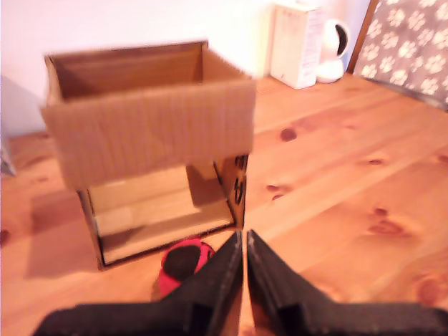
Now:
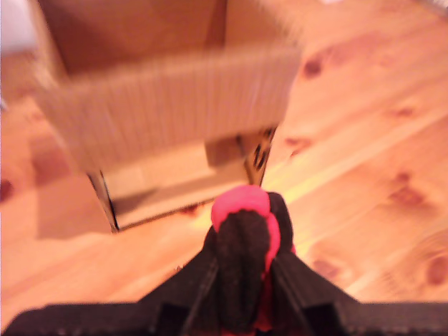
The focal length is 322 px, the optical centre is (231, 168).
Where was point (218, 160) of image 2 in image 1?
[202, 200]
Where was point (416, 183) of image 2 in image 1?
[393, 216]
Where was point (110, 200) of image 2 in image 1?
[98, 236]
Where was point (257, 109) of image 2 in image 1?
[227, 133]
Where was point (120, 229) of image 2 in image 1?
[107, 266]
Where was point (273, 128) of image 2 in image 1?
[245, 156]
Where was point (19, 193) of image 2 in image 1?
[15, 240]
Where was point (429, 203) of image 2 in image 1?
[409, 232]
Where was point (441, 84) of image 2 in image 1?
[406, 139]
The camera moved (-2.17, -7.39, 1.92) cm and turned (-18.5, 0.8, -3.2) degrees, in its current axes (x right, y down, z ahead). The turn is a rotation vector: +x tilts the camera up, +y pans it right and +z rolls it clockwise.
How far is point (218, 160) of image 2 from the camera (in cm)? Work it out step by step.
In image 1: (202, 200)
Lens distortion: small
Without the rotation = (202, 200) rotated by (18.5, -0.8, 3.2) degrees = (198, 93)
Disparity in y = 93 − 160 = -67 px
Pixels from centre = 93 − 168 = -75 px
Depth = (focal length × move down − pixels from centre × move ahead) ÷ disparity = (322 × (-7.39) − (-75) × 1.92) ÷ (-67) = (-2379.58 − (-144)) ÷ (-67) = -2235.58 ÷ (-67) = 33.4 cm
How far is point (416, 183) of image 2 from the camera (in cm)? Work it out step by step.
In image 1: (393, 216)
Lens distortion: small
Without the rotation = (393, 216) rotated by (18.5, -0.8, 3.2) degrees = (387, 120)
Disparity in y = 120 − 183 = -63 px
Pixels from centre = 120 − 168 = -48 px
Depth = (focal length × move down − pixels from centre × move ahead) ÷ disparity = (322 × (-7.39) − (-48) × 1.92) ÷ (-63) = (-2379.58 − (-92.16)) ÷ (-63) = -2287.42 ÷ (-63) = 36.3 cm
